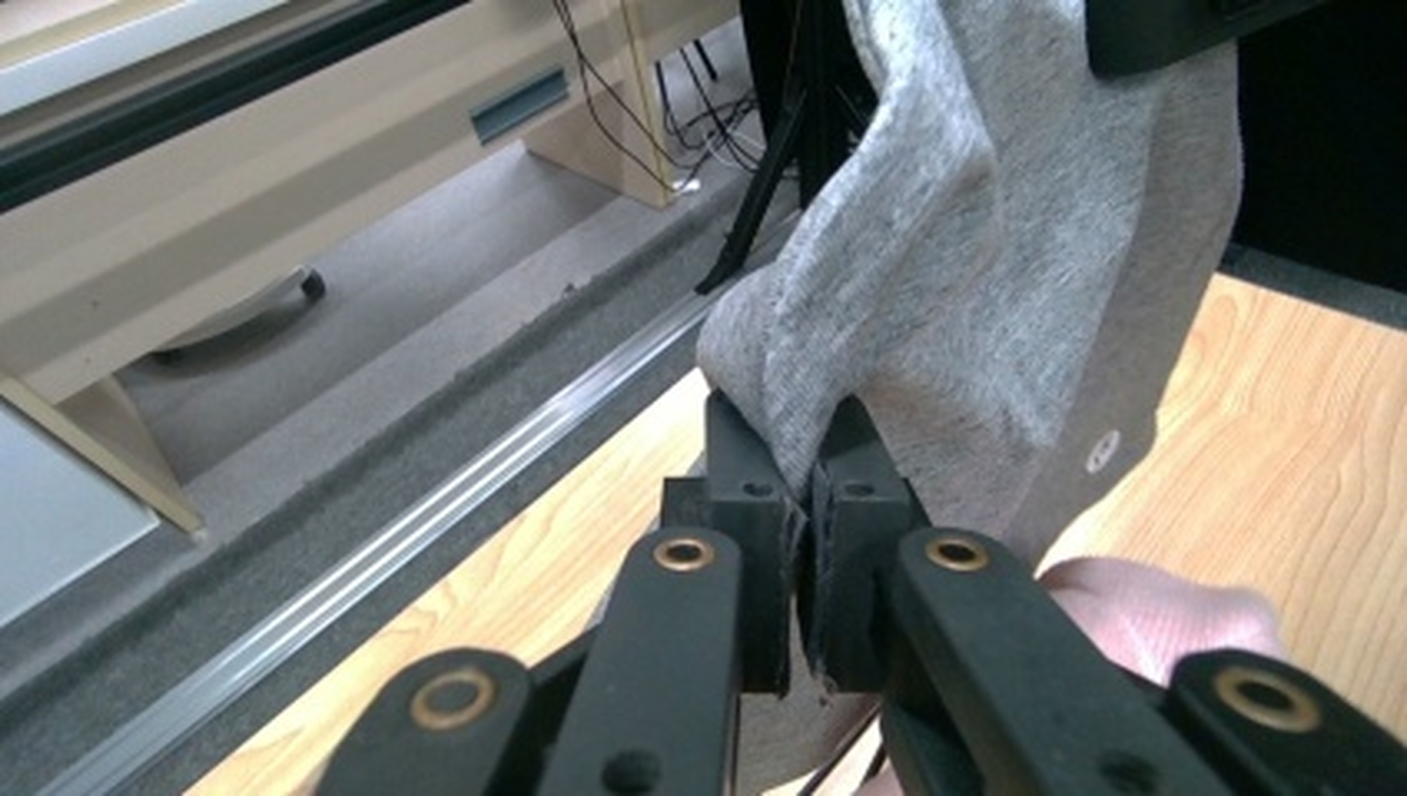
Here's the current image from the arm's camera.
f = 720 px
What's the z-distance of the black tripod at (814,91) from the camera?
around 136.8 centimeters
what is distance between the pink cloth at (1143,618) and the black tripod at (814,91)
around 136.7 centimeters
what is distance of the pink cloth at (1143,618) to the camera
around 16.2 centimeters
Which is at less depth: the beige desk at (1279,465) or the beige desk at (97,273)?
the beige desk at (1279,465)
